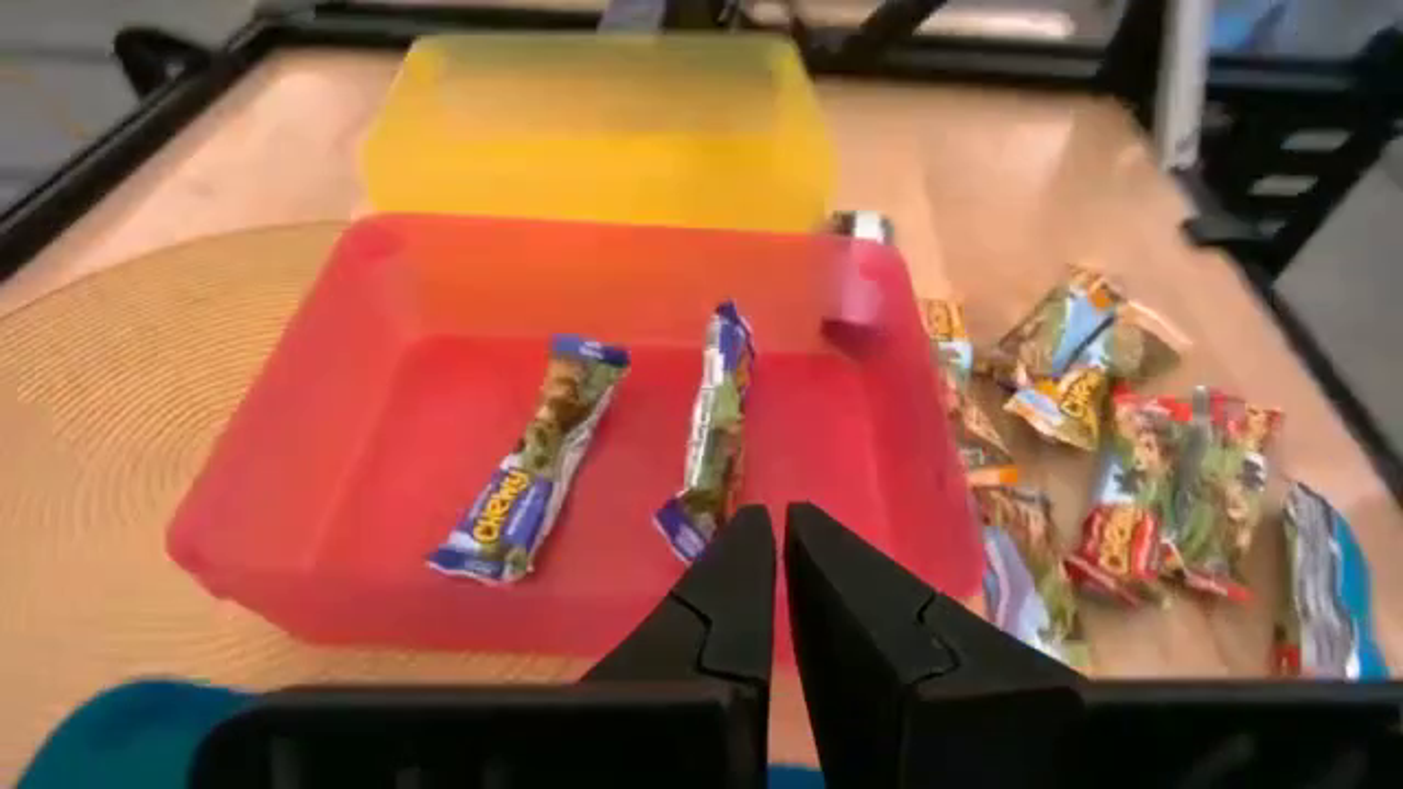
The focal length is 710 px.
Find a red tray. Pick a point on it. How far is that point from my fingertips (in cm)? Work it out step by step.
Where the fingertips would meet: pixel (773, 526), depth ≈ 11.0 cm
Red tray: pixel (382, 415), depth ≈ 33.6 cm
Ahead = object depth − fingertip depth = 33.6 − 11.0 = 22.6 cm
Right of the fingertips ≈ -16.4 cm
Down from the fingertips ≈ -1.3 cm
Straight-line distance = √(ahead² + right² + down²) = √(22.6² + (-16.4)² + (-1.3)²) = 28.0 cm
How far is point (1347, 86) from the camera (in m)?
0.593
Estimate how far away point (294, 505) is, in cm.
28.1
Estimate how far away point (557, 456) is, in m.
0.304
